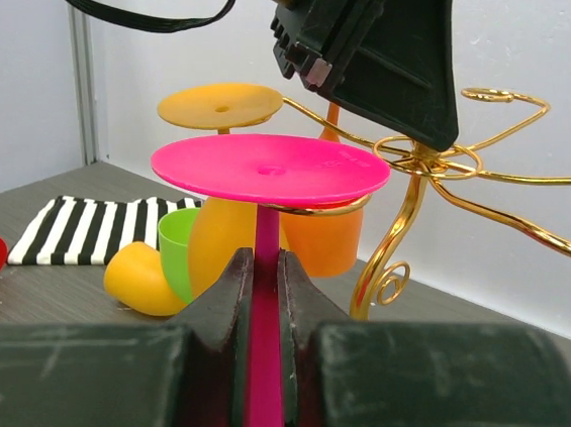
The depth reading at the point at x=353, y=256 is 360 mm.
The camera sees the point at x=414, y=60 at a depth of 176 mm.
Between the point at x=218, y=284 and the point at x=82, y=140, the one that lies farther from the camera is the point at x=82, y=140.
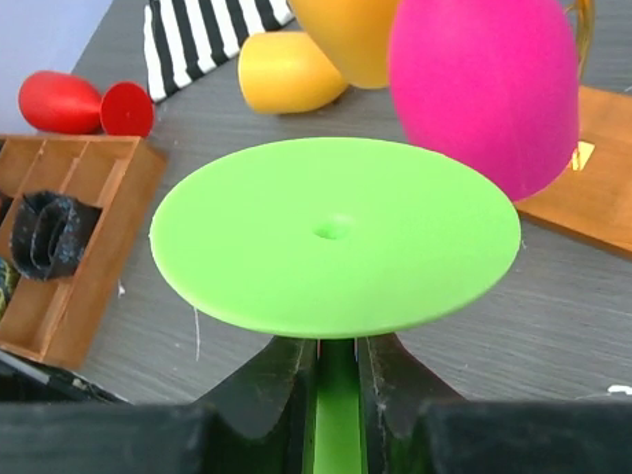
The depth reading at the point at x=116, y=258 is 607 mm.
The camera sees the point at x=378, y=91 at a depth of 551 mm.
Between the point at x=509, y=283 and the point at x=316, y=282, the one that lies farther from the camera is the point at x=509, y=283.
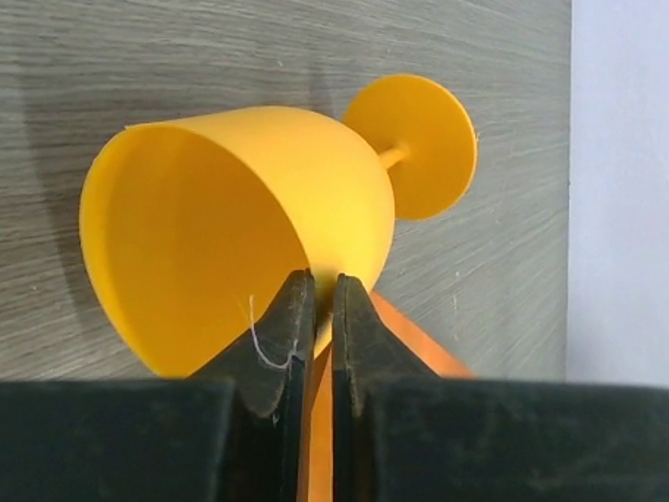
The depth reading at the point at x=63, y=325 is 187 mm.
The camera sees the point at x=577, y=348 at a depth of 848 mm.
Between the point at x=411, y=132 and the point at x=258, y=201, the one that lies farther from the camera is the point at x=411, y=132.
